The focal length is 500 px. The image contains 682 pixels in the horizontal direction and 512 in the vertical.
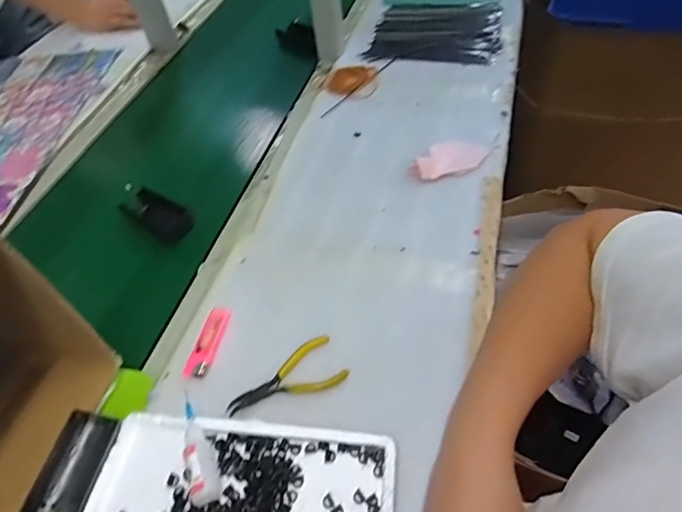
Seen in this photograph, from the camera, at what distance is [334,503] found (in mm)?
409

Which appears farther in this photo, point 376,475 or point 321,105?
point 321,105

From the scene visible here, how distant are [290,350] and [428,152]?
320 mm

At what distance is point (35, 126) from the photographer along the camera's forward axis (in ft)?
2.760

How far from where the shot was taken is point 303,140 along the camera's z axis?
73.7cm

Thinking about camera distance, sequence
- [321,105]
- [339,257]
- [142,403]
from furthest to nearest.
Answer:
[321,105] > [339,257] > [142,403]

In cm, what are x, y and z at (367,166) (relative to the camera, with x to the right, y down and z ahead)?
(3.7, -12.1, 67.9)

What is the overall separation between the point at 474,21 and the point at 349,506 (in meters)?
0.811

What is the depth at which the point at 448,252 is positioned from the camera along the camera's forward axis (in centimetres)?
58.1

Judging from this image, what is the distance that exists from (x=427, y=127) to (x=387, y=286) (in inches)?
10.26

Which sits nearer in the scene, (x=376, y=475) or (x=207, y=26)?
(x=376, y=475)

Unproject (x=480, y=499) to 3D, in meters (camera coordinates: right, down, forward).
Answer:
(0.089, 0.155, 0.317)

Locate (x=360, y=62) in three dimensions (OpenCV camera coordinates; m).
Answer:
(0.034, -0.339, 0.878)

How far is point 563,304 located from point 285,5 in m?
0.793

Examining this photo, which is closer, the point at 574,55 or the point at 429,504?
the point at 429,504

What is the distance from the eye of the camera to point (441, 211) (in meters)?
0.618

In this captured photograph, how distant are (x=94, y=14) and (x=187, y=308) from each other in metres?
0.814

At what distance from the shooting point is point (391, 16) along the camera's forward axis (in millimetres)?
910

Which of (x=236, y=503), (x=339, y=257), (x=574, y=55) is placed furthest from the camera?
(x=574, y=55)

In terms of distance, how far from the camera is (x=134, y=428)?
463mm

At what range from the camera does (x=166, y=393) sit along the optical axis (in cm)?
50.1

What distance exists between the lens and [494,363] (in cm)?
35.2

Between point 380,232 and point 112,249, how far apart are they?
49.3cm
